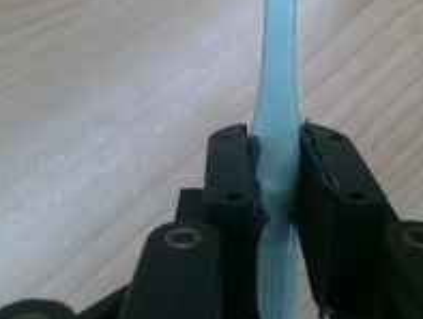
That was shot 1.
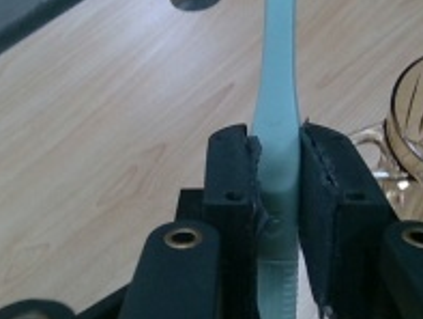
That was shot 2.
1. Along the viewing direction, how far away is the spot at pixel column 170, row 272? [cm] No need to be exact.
Roughly 6 centimetres.
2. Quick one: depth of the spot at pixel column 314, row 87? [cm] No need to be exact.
The camera is 34 centimetres from the spot at pixel column 314, row 87.
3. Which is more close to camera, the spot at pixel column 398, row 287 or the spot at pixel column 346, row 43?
The spot at pixel column 398, row 287 is in front.
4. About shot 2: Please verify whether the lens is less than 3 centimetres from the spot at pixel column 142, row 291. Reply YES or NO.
NO
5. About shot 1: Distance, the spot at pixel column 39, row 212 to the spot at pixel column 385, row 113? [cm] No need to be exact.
Estimated: 15 centimetres.
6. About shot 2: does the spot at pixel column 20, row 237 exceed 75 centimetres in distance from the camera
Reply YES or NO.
NO
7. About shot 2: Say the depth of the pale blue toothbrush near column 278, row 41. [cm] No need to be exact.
Close to 10 centimetres.
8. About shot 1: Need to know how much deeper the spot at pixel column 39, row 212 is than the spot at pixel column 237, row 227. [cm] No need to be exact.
Just about 11 centimetres.
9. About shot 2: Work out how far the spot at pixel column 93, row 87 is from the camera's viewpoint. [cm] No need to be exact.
Approximately 37 centimetres.
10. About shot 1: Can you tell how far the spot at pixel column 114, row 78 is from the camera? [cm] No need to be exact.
Its depth is about 19 centimetres.
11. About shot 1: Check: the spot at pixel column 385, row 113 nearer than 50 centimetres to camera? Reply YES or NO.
YES
